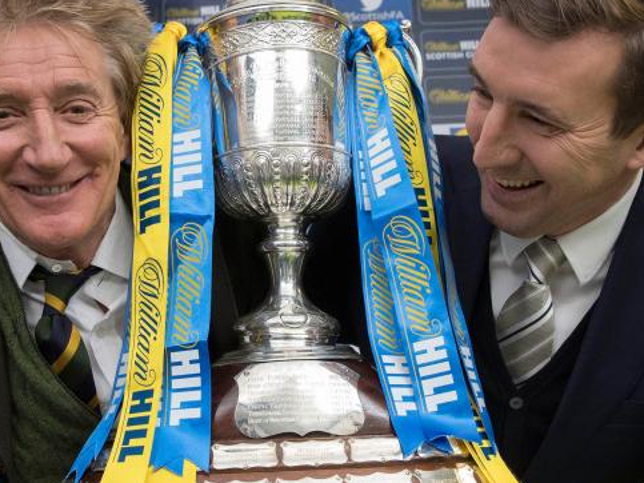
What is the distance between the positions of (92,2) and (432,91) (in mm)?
2007

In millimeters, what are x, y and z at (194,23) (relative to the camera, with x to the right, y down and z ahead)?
(-386, -654, 2809)

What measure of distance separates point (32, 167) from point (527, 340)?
54 cm

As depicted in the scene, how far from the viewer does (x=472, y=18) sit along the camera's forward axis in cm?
288

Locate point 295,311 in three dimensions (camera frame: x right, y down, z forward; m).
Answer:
(-0.02, 0.06, 0.79)

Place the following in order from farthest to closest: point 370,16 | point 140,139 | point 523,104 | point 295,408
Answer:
point 370,16
point 523,104
point 140,139
point 295,408

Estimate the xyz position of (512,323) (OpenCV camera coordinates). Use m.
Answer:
(0.21, 0.09, 1.02)

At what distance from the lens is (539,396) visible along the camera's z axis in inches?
39.8

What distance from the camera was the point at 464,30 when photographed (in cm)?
287

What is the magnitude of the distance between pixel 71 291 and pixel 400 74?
0.39 metres

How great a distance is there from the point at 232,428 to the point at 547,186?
477 mm

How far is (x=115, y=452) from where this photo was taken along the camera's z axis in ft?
2.26

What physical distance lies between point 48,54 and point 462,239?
0.48 metres

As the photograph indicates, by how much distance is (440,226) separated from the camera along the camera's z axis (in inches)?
34.7

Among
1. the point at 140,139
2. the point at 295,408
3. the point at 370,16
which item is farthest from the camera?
the point at 370,16

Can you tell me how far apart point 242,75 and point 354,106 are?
12cm

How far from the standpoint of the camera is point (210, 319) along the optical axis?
82 centimetres

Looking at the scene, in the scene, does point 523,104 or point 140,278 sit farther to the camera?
point 523,104

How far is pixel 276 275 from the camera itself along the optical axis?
81cm

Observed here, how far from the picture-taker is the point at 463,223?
107cm

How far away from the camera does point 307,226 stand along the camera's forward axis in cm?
91

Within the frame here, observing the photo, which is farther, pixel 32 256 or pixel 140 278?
pixel 32 256

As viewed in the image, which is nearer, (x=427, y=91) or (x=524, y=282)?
(x=524, y=282)
